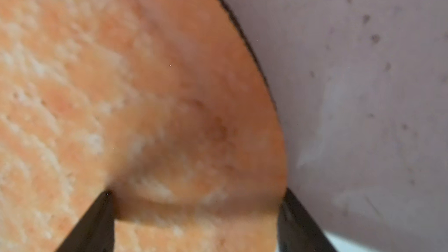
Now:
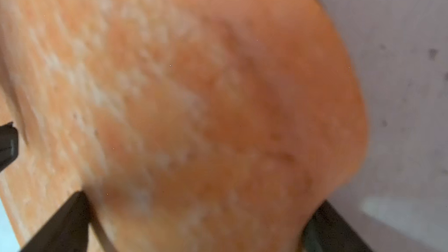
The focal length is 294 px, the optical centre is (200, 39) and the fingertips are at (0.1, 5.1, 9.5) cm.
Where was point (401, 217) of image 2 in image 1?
[336, 165]
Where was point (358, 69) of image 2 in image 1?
[282, 22]
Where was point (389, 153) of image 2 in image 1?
[319, 102]
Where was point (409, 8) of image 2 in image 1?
out of view
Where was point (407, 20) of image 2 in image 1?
out of view
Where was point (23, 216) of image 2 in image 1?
out of view
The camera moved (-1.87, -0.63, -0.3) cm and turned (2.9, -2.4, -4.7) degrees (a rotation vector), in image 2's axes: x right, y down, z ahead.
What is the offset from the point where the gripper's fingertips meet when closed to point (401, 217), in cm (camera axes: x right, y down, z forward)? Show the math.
In image 1: (336, 165)
Lens distortion: small
With the camera's turn undone = (336, 165) rotated by (-2.9, 2.4, 4.7) degrees = (343, 198)
Disparity in x = 343 - 401 = -58 px
Pixels from centre = 343 - 200 = 143 px
Depth = (focal length · move right - pixels from centre · move ahead) / disparity = (294 · (-1.87) - 143 · (-0.3)) / (-58) = (-549.78 - (-42.9)) / (-58) = -506.88 / (-58) = 8.7 cm
Right of the camera ≈ 6.0 cm
Down from the camera ≈ 4.9 cm
Offset = (right, down, depth) - fingertips = (6.0, 4.9, 8.7) - (0.1, 5.1, 9.5) = (5.9, -0.2, -0.8) cm
Would closing now pinch that exact spot? no
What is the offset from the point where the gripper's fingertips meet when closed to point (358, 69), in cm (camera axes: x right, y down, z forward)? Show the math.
In image 1: (282, 22)
Lens distortion: small
With the camera's turn undone = (282, 22) rotated by (-2.9, 2.4, 4.7) degrees = (296, 44)
Disparity in x = 296 - 358 = -62 px
Pixels from centre = 296 - 200 = 96 px
Depth = (focal length · move right - pixels from centre · move ahead) / disparity = (294 · (-1.87) - 96 · (-0.3)) / (-62) = (-549.78 - (-28.8)) / (-62) = -520.98 / (-62) = 8.4 cm
Right of the camera = (x - centre x) · depth / focal length = (358 - 200) · 8.4 / 294 = 4.5 cm
Down from the camera = (y - centre y) · depth / focal length = (69 - 39) · 8.4 / 294 = 0.9 cm
Offset = (right, down, depth) - fingertips = (4.5, 0.9, 8.4) - (0.1, 5.1, 9.5) = (4.4, -4.2, -1.1) cm
Would closing now pinch that exact spot? no
